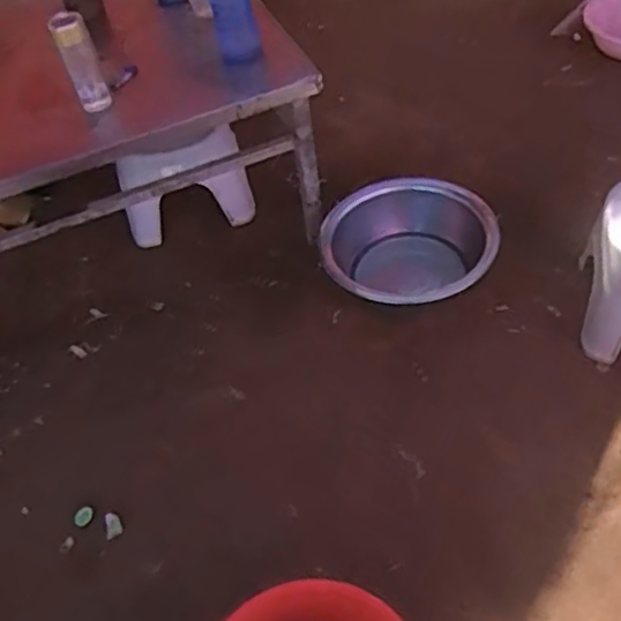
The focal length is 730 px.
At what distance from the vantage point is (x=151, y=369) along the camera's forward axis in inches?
68.24

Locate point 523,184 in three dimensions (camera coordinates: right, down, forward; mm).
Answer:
(625, -371, 2109)

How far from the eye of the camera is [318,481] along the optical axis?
4.939ft

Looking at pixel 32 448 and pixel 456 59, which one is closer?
pixel 32 448

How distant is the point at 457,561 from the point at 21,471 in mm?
966

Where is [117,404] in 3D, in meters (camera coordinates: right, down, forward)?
(-0.444, 0.215, 1.703)

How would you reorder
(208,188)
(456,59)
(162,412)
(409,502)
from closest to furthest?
(409,502), (162,412), (208,188), (456,59)

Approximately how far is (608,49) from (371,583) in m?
2.041

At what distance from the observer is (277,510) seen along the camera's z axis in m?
1.475

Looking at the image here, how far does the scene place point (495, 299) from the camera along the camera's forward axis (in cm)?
178.9

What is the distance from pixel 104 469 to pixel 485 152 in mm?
1424

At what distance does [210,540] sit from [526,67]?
1922 mm

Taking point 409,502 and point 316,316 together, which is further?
point 316,316

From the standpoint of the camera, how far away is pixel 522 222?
1966 mm

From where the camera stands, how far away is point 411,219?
1.791 metres

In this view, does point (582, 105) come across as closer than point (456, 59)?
Yes

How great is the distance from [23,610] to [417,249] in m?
1.148

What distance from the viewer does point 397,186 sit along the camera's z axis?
5.968ft

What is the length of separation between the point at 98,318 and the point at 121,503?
1.799 ft

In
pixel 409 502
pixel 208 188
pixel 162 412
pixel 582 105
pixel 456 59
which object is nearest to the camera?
pixel 409 502

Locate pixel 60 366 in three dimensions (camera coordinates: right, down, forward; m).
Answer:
(-0.601, 0.134, 1.787)

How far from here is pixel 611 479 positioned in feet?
4.766

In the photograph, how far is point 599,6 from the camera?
255.0 centimetres
